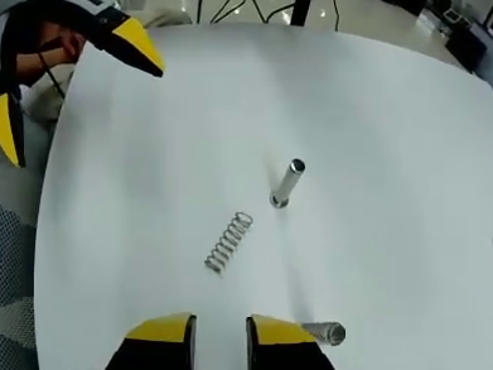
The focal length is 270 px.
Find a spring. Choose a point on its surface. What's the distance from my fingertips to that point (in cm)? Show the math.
Where the fingertips would meet: at (222, 322), depth: about 12.5 cm
Spring: at (242, 221), depth: about 22.7 cm
Ahead = object depth - fingertip depth = 22.7 - 12.5 = 10.2 cm
Right of the fingertips: about 2.0 cm
Down from the fingertips: about -4.4 cm
Total distance = sqrt(ahead^2 + right^2 + down^2) = sqrt(10.2^2 + 2.0^2 + (-4.4)^2) = 11.3 cm
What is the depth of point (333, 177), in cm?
25.3
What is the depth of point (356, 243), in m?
0.222
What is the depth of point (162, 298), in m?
0.197
